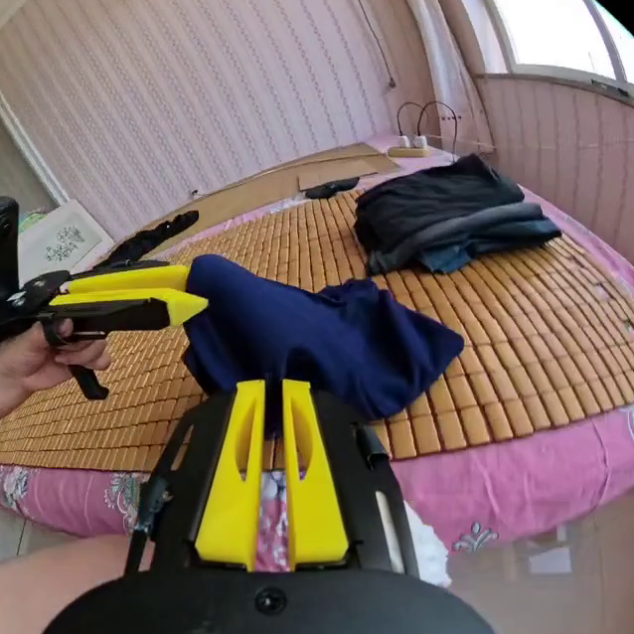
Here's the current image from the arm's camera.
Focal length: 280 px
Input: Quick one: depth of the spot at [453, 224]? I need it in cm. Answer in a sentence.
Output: I'd say 45.1 cm.
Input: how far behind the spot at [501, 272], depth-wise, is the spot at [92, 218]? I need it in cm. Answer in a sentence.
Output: The gap is 139.3 cm.
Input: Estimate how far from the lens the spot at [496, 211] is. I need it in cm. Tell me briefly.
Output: Around 44.0 cm.
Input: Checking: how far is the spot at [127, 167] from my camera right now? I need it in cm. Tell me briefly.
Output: 166.3 cm.
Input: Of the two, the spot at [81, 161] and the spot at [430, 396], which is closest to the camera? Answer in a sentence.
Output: The spot at [430, 396] is the nearer one.
